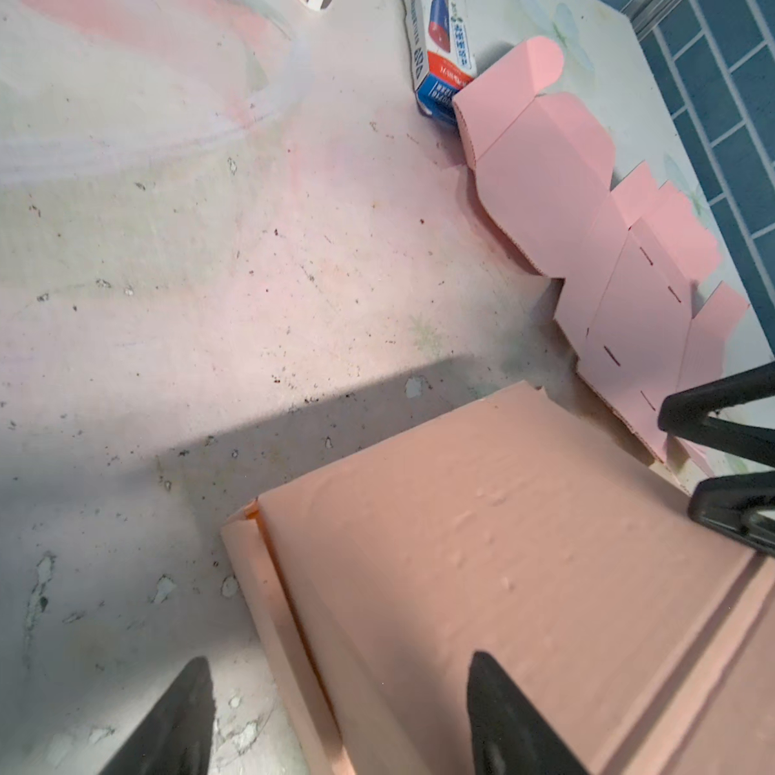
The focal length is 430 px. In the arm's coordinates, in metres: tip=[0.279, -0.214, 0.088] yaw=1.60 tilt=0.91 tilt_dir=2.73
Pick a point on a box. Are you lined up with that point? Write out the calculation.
Box: pixel (445, 68)
Where the gripper would land if it went straight down: (226, 638)
Gap right in the image: about 0.117 m
Gap up in the image: about 0.328 m
Image right, in the arm's axes = (cos(yaw), sin(yaw)) = (cos(1.60), sin(1.60)) = (-0.029, 1.000)
Image up, in the arm's axes = (-sin(yaw), cos(yaw)) = (-1.000, -0.029)
Move = gap right * image right + gap up * image up = 0.117 * (-0.029, 1.000) + 0.328 * (-1.000, -0.029) = (-0.331, 0.107) m
Target = tip + move = (0.279, -0.214) + (-0.331, 0.107) = (-0.052, -0.107) m
Length of the move = sqrt((-0.331)^2 + 0.107^2) = 0.348 m
Lined up (within 0.02 m)? 0.348 >= 0.02, so no
